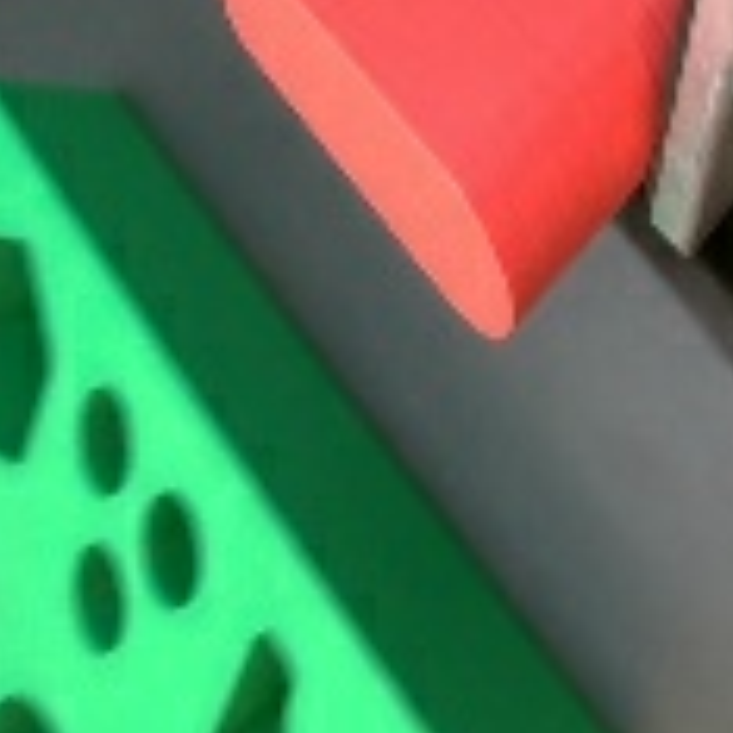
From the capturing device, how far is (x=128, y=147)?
0.31 meters

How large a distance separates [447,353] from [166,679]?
94 millimetres

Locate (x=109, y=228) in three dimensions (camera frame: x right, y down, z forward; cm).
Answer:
(-7.1, -2.9, 27.8)

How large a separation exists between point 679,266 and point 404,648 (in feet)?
0.33

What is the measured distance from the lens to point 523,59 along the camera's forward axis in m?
0.12

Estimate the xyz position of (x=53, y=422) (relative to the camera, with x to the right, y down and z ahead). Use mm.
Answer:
(-86, 11, 284)

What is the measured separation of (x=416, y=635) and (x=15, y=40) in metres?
0.24

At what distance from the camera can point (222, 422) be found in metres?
0.25

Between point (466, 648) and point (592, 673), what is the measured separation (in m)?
0.03

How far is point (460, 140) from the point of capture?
0.12 meters

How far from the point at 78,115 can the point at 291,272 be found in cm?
8.1

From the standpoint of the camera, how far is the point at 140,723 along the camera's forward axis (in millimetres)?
268

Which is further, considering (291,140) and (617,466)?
(291,140)

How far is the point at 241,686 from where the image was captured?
0.25m

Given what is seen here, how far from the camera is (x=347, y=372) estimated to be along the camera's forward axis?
0.28 meters

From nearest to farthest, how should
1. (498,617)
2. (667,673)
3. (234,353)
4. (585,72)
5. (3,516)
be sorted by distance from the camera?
(585,72), (667,673), (498,617), (234,353), (3,516)

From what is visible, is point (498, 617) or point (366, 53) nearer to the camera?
point (366, 53)

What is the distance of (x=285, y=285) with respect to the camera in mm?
294

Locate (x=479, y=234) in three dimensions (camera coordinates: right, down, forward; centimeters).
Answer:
(1.4, -1.2, 12.1)

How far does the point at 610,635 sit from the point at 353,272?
0.10 meters

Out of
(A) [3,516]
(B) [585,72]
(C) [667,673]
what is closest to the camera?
(B) [585,72]

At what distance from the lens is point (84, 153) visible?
0.30 meters

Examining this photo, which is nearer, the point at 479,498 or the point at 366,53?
the point at 366,53
